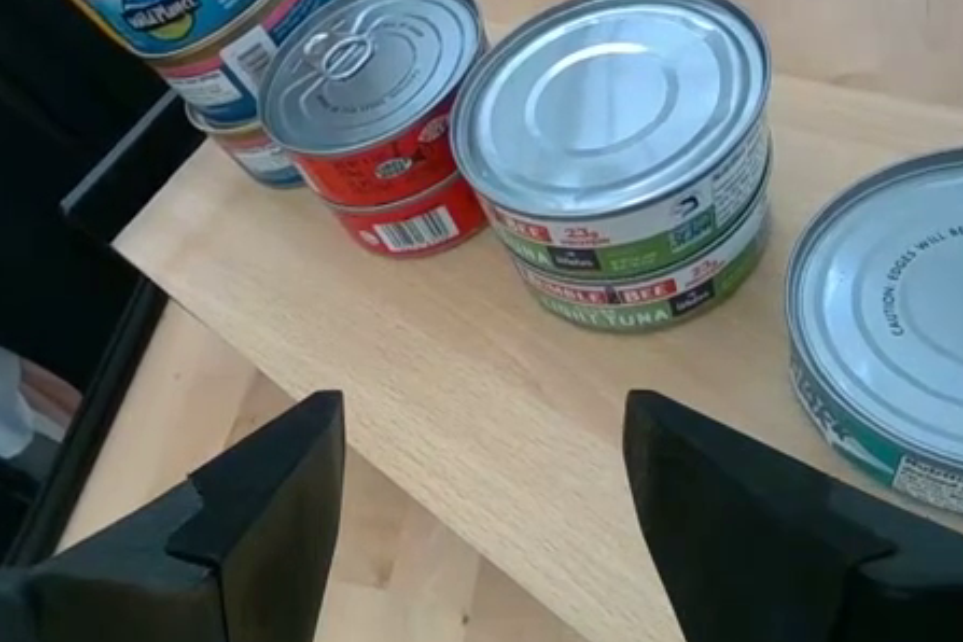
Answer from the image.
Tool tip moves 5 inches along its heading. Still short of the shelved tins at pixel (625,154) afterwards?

No

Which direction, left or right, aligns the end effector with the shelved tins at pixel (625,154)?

The answer is right.

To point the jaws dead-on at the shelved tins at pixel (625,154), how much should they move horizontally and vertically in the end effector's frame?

Move 1.7 inches to the right and 1.3 inches up.

